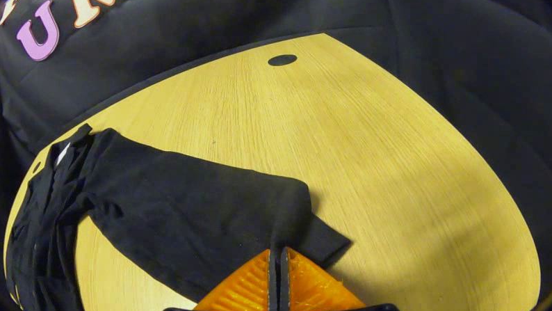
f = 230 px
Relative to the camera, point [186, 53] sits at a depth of 25.3 in.
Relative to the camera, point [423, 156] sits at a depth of 7.6 in.
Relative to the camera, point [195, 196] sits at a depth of 8.3 in.
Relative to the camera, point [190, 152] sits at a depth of 10.4 in.
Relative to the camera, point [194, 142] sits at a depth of 10.8 in.
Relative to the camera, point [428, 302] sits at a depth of 4.0 in.
